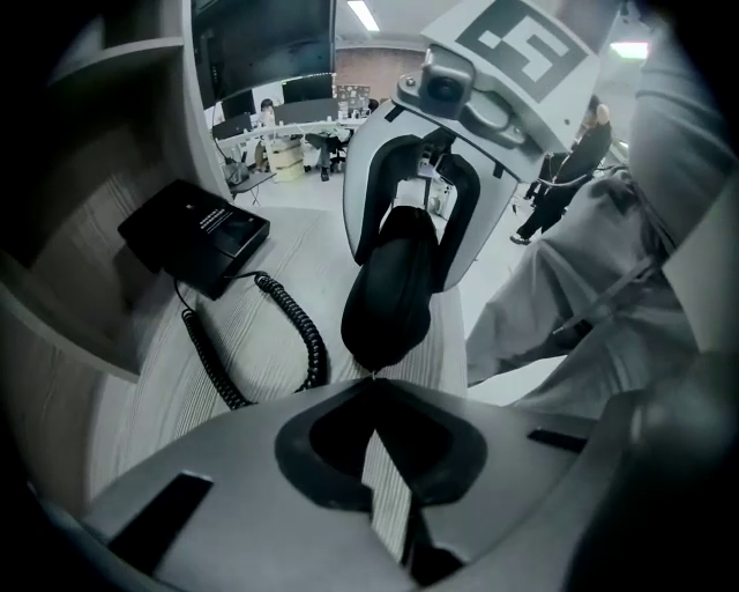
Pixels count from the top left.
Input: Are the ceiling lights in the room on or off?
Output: They are on.
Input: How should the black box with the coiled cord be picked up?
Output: Grip the box by its body and lift it gently, without pulling on the cord or letting it snag.
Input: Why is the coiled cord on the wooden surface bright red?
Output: The coiled cord isn't red; it is black.
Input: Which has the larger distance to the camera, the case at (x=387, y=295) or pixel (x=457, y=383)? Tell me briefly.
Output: My answer is pixel (x=457, y=383).
